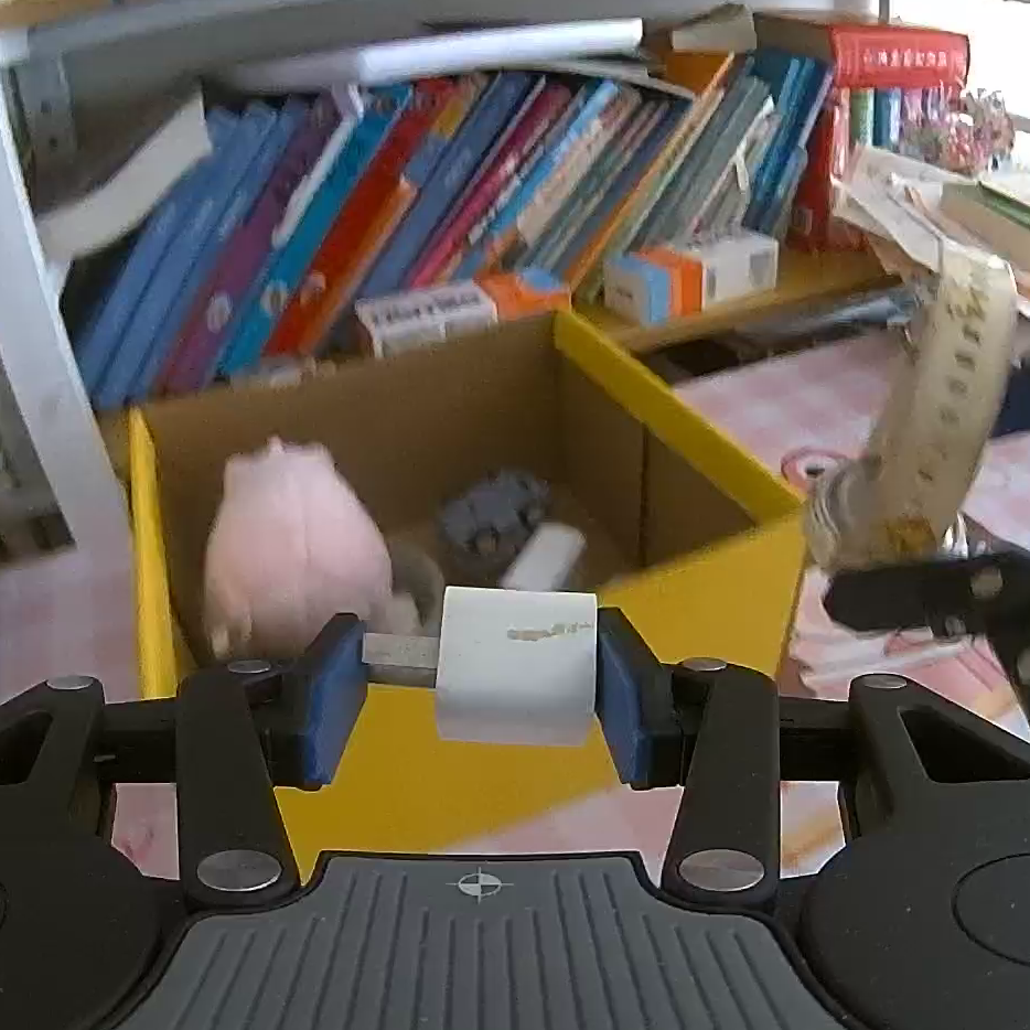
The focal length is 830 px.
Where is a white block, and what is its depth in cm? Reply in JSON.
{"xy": [516, 667], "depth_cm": 13.3}
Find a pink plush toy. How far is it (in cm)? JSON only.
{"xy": [292, 539], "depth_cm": 31.1}
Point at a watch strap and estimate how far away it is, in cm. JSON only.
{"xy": [950, 387], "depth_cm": 15.3}
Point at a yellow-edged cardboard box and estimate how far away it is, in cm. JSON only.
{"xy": [701, 572], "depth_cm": 26.7}
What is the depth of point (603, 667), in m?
0.126
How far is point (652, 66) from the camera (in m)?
0.609
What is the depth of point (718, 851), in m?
0.062
